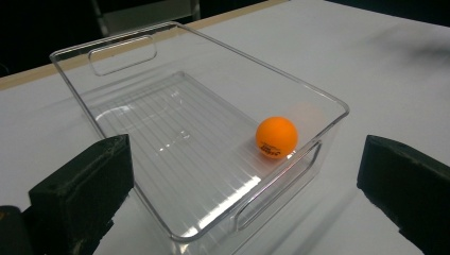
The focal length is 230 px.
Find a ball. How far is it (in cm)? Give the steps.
Position in the image: (276, 138)
Edges: (256, 138), (297, 138)
Size in the image = 297 − 256 = 41 px
Actual size ≈ 3.8 cm
Distance = focal length × actual size / size in the image = 230 × 3.8 / 41 = 21.3 cm
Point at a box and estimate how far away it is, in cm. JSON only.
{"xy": [202, 132], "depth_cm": 26.8}
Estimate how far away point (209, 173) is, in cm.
22.7
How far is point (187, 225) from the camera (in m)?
0.191
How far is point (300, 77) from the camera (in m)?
0.362
